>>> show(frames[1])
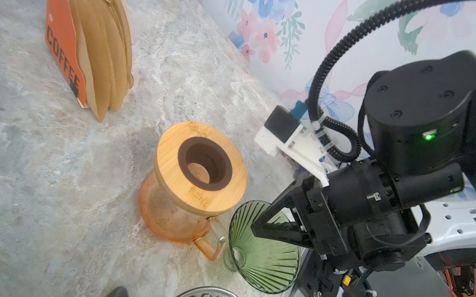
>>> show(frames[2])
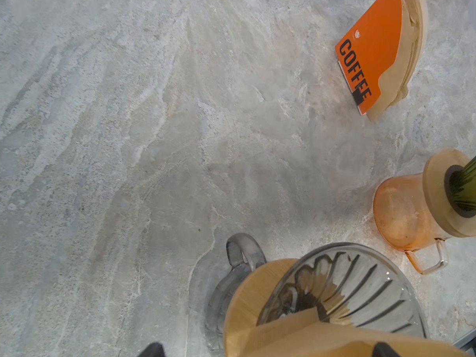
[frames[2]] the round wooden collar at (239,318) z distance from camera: 17 centimeters.
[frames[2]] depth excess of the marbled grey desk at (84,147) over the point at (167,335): 4 centimeters.
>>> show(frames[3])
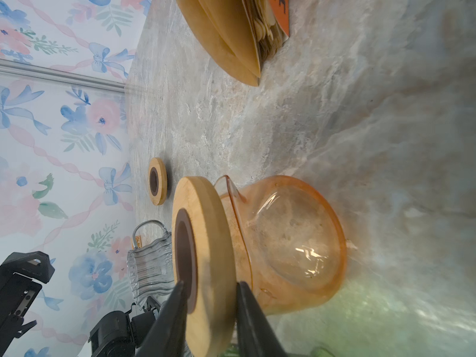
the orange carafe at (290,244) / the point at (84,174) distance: 80 centimeters.
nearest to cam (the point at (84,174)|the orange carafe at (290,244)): The orange carafe at (290,244).
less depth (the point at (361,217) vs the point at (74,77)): The point at (361,217).
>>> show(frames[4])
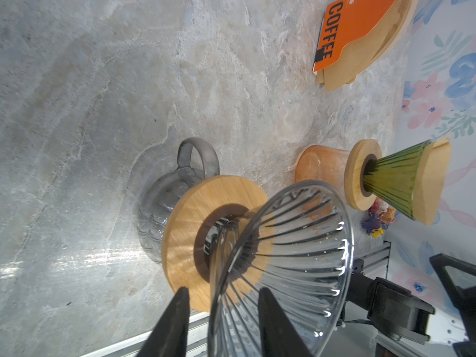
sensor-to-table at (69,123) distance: 17 centimeters.
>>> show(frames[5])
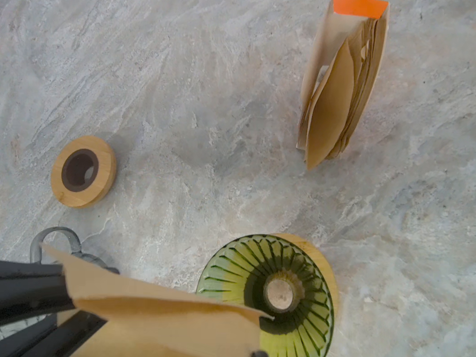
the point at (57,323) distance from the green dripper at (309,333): 16 centimeters.
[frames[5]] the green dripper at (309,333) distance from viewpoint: 21 centimeters.
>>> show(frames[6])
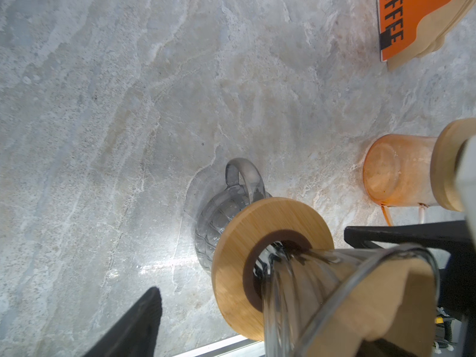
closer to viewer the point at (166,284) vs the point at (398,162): The point at (166,284).
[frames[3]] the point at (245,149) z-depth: 24 centimeters.
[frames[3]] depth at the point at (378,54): 14 centimeters.
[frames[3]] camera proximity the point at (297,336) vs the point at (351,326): The point at (351,326).
